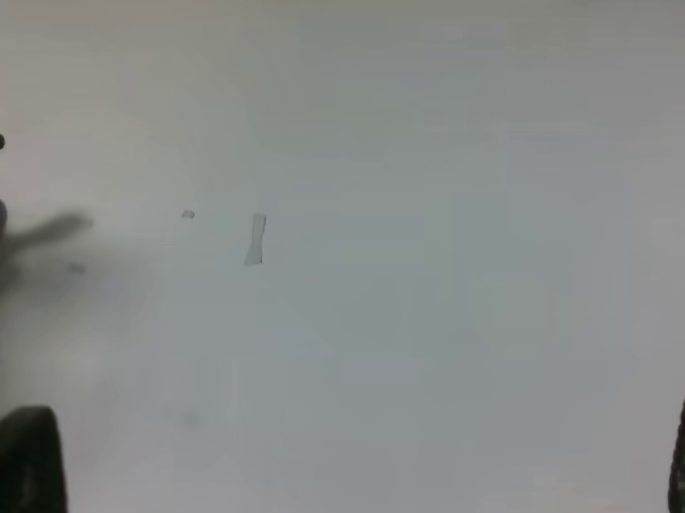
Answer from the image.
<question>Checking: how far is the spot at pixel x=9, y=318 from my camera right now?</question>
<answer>It's about 0.468 m away.</answer>
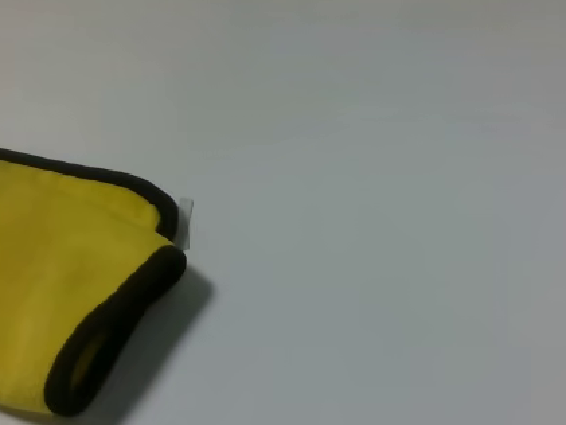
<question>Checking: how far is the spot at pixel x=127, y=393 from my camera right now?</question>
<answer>It's about 0.425 m away.</answer>
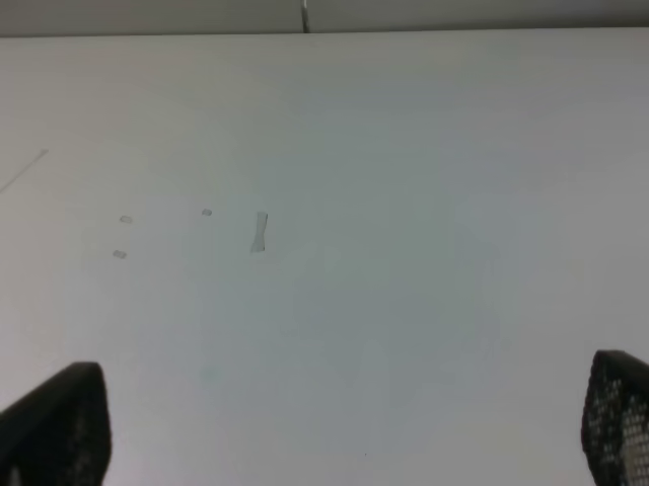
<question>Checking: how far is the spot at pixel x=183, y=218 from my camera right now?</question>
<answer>It's about 0.515 m away.</answer>
